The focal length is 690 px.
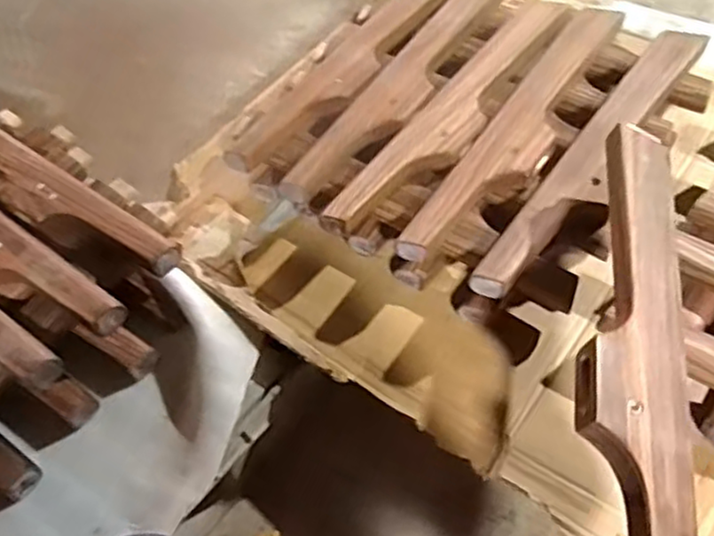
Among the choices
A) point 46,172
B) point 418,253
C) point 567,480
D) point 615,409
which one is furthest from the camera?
point 46,172

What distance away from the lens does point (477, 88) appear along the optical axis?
102.4 centimetres

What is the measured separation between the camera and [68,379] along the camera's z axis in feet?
2.854

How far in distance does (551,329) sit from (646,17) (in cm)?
72.4

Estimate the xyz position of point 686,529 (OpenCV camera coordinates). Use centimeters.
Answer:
(25.5, 20.2, 53.5)

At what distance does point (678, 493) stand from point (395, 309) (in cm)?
45.4

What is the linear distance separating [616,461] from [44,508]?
648 mm

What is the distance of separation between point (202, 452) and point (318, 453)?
258mm

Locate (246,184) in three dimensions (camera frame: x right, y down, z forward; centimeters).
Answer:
(-18.0, -13.6, 110.7)

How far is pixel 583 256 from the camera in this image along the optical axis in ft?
3.135

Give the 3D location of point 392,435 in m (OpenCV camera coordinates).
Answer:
(0.052, 0.246, 1.011)

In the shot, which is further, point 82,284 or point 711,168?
point 711,168

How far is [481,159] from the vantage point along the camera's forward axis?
92.2cm

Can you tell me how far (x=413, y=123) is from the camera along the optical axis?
3.229 feet

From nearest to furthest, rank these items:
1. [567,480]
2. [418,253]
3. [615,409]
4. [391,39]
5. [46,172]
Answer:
1. [615,409]
2. [567,480]
3. [418,253]
4. [46,172]
5. [391,39]

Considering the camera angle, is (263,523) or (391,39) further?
(391,39)

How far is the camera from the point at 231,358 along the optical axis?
0.866 metres

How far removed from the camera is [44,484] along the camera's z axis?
2.733ft

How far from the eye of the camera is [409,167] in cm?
94.9

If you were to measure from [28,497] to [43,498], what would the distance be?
18 millimetres

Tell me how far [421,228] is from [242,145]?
30.8 centimetres

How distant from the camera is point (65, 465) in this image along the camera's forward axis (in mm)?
847
